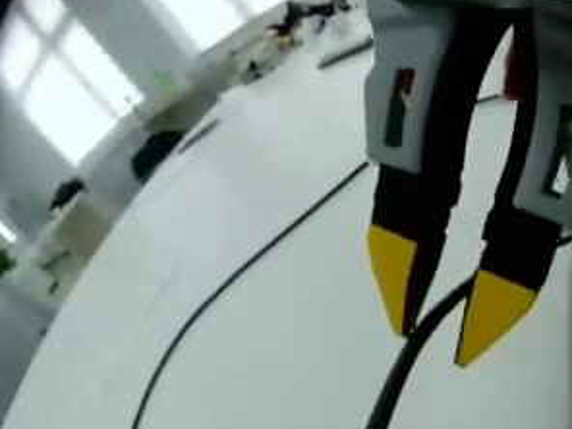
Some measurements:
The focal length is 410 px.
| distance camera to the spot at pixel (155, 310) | 59.0 cm |
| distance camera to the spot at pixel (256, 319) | 41.7 cm |
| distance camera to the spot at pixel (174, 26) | 255.3 cm |
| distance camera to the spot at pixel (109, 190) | 167.8 cm |
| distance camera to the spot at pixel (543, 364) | 20.4 cm |
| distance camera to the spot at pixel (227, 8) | 238.2 cm |
